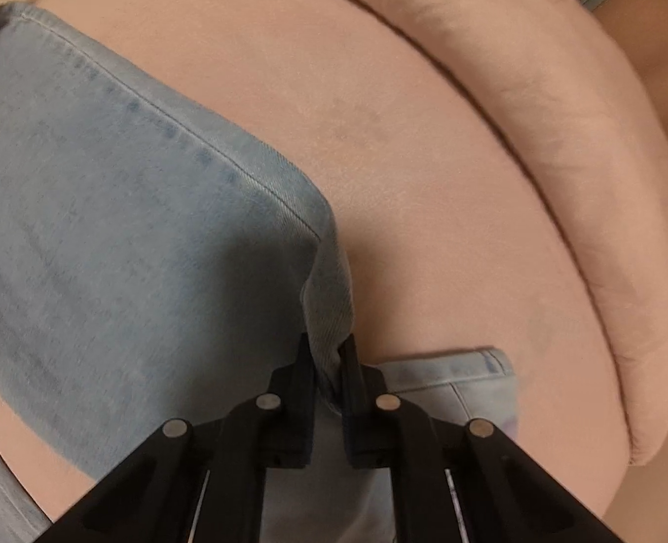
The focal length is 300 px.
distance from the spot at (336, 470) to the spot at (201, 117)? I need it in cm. ~20 centimeters
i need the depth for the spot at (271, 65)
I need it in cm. ~16 centimeters
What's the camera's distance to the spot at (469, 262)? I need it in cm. ~18 centimeters
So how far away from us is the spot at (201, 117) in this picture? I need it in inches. ~5 inches
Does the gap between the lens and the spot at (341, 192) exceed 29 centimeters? No
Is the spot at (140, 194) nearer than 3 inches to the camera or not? No
